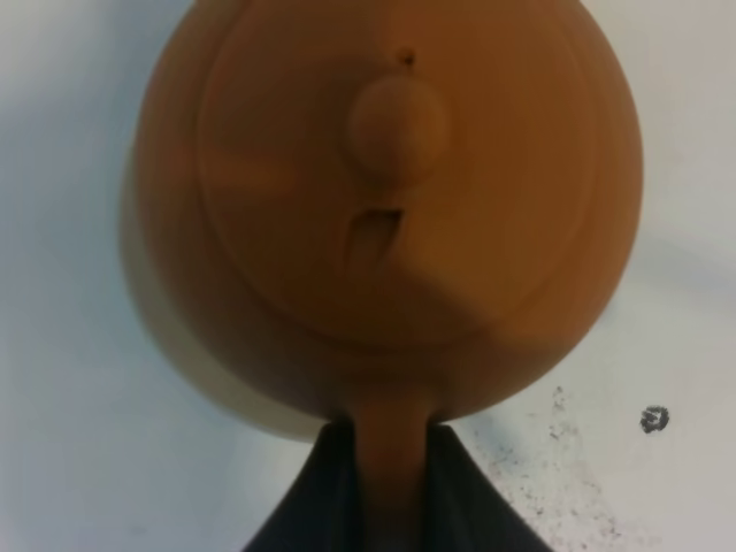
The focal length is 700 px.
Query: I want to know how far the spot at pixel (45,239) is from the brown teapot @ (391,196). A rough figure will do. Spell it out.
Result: One hundred thirty-two millimetres.
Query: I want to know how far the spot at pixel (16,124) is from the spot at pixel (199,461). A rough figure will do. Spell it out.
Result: One hundred five millimetres.
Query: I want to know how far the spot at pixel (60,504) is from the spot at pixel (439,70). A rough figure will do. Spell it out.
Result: One hundred sixty-one millimetres.
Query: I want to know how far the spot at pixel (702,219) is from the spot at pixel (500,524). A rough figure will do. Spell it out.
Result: One hundred thirty-five millimetres.
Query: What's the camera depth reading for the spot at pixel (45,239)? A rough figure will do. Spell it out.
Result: One hundred ninety-three millimetres.
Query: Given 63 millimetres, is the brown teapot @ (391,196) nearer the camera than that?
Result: No.
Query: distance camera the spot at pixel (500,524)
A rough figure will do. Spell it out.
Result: Eighty-eight millimetres.
